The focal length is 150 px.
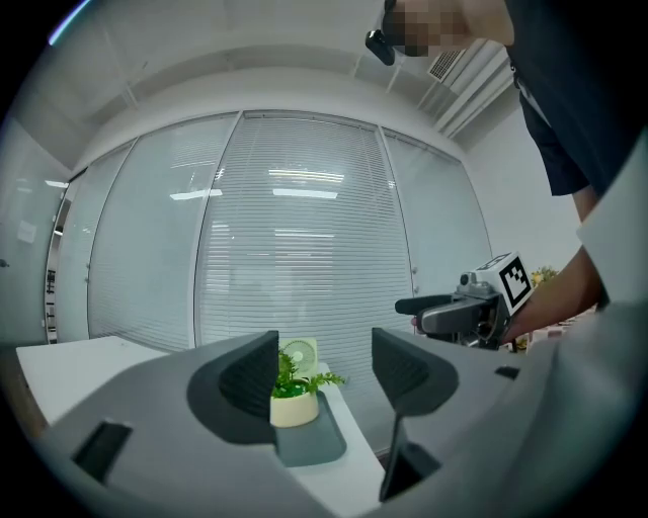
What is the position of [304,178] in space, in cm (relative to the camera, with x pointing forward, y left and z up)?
(71.8, 10.3, 42.0)

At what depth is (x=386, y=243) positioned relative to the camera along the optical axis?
717mm

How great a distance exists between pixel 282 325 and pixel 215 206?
64.3 cm

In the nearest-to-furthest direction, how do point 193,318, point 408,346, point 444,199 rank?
point 408,346 < point 193,318 < point 444,199

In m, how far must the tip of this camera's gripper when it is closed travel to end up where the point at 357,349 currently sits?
0.628

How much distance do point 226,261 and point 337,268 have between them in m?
0.499

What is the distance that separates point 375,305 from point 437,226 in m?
0.624

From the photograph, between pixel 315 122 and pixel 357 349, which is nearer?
pixel 357 349

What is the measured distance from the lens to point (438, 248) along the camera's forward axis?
0.752 metres

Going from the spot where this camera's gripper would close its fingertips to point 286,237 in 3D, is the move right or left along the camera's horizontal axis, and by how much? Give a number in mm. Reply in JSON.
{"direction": "left", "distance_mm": 179}

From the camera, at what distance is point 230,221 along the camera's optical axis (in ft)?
2.068

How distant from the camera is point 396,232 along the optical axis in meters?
0.733

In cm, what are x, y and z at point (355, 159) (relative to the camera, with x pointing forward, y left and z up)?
(78.5, -18.5, 59.4)

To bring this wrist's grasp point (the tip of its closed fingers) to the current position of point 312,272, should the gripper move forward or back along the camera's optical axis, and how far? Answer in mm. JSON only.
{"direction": "forward", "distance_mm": 547}

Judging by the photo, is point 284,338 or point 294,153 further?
point 294,153

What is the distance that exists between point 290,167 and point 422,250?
0.829m

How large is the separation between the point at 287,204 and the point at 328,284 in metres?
0.420

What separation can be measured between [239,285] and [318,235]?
0.416 m

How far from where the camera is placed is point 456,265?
2.482 feet

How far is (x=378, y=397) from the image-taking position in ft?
1.858

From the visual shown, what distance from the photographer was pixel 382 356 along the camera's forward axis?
0.257ft

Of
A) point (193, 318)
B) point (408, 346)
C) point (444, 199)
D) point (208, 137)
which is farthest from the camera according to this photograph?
point (444, 199)

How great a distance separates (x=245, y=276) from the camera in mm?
614

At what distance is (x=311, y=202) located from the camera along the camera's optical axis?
0.702 metres

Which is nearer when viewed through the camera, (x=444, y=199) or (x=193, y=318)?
(x=193, y=318)

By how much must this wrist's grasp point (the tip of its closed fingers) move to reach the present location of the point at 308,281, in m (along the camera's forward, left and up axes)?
(0.539, 0.077, -0.039)

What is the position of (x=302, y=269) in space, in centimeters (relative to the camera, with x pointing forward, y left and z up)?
(65.4, 9.6, -4.0)
